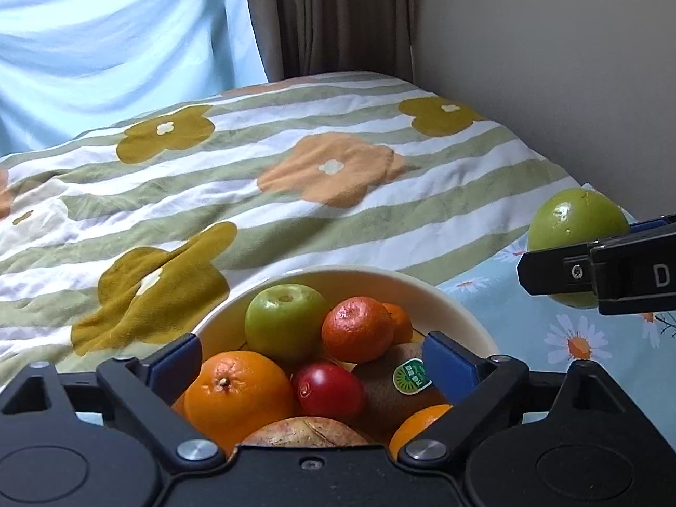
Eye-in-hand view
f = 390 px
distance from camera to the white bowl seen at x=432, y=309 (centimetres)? 24 centimetres
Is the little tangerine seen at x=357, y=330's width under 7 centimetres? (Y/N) Y
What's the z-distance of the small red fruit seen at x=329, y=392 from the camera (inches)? 7 inches
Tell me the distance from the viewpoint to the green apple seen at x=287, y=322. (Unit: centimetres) 22 centimetres
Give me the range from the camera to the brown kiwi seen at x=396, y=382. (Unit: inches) 8 inches
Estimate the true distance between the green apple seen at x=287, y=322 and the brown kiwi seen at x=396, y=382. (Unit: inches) 3 inches
